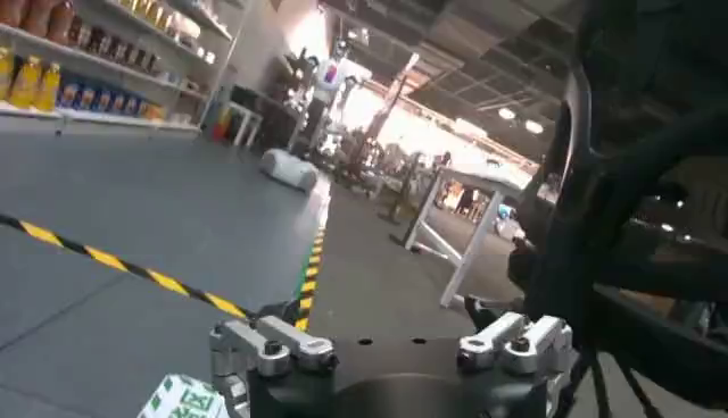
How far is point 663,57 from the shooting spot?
0.56 m

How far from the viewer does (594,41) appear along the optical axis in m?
0.65
